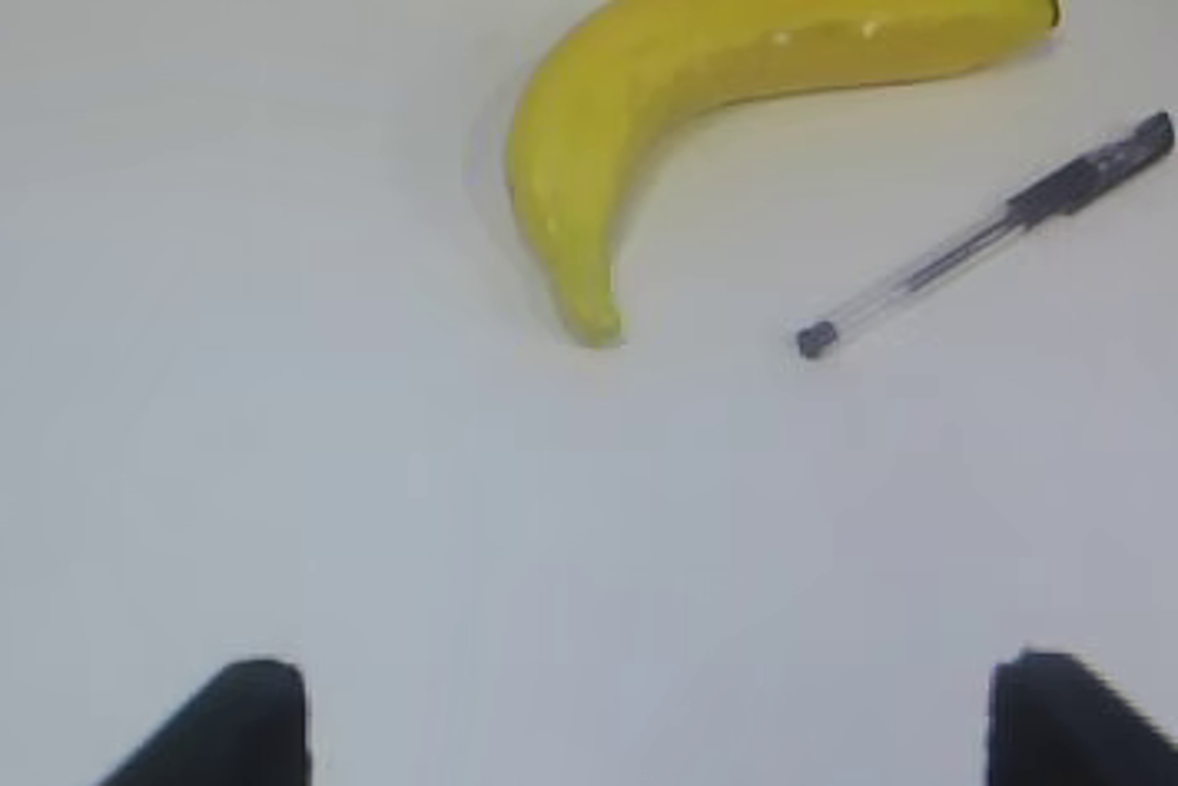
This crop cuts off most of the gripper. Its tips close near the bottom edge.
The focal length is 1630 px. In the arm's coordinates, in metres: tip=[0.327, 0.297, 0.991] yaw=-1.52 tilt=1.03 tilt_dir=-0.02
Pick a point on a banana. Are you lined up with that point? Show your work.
Banana: at (725, 81)
Going straight down, the gripper lands: below the image
Error right in the image: about 0.051 m
Error up in the image: about 0.302 m
Image right, in the arm's axes = (cos(yaw), sin(yaw)) = (cos(-1.52), sin(-1.52)) = (0.051, -0.999)
Image up, in the arm's axes = (-sin(yaw), cos(yaw)) = (0.999, 0.051)
Move = error right * image right + error up * image up = 0.051 * (0.051, -0.999) + 0.302 * (0.999, 0.051) = (0.304, -0.036) m
New position = tip + move = (0.327, 0.297) + (0.304, -0.036) = (0.631, 0.261) m
Length of the move = sqrt(0.304^2 + (-0.036)^2) = 0.306 m
Lined up (within 0.02 m)? 0.306 >= 0.02, so no
